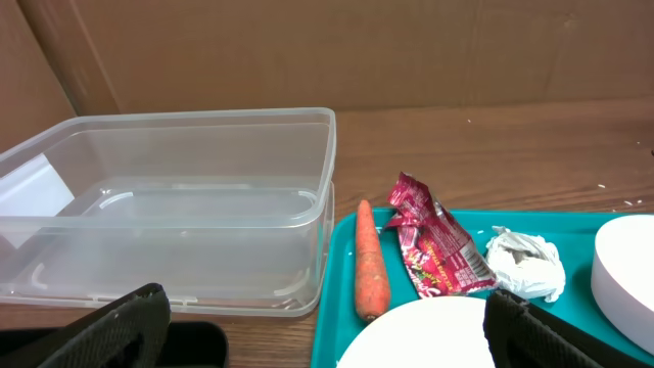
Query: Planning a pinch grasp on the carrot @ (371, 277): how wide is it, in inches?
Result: Roughly 0.9 in.
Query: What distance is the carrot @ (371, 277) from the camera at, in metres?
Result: About 0.262 m.
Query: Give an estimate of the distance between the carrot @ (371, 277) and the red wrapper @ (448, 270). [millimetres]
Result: I get 68 mm.
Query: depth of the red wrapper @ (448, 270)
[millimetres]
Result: Roughly 276 mm.
